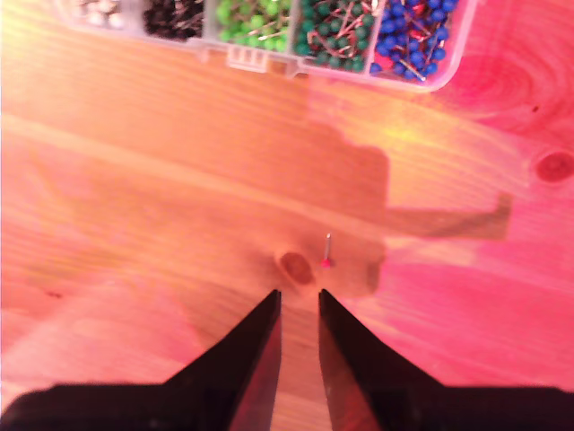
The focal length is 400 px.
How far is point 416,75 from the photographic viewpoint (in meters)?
0.132

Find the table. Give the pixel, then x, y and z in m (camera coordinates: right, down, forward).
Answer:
[135, 225], at (-0.065, 0.003, 0.169)

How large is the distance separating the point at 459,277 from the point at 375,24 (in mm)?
101

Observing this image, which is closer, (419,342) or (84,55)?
(84,55)

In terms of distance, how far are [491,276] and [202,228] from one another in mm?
118

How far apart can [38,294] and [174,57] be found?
125 millimetres

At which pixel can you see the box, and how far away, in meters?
[268, 26], 0.127 meters

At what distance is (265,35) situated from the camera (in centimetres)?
12.8

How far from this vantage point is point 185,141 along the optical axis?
155mm

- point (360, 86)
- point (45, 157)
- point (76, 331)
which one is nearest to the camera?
point (360, 86)

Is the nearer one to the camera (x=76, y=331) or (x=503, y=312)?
(x=503, y=312)

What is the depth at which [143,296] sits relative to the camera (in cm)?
18.1

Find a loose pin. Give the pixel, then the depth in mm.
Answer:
(326, 252), 165 mm

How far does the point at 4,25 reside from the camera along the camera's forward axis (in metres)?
0.146

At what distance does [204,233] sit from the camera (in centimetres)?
16.7

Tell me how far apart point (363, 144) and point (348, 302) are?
6.7 centimetres

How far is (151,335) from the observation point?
0.616ft

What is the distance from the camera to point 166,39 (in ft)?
0.431

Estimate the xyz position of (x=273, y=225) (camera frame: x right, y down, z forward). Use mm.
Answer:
(-8, 3, 163)

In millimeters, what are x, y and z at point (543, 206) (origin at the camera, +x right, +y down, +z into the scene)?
(92, -4, 151)
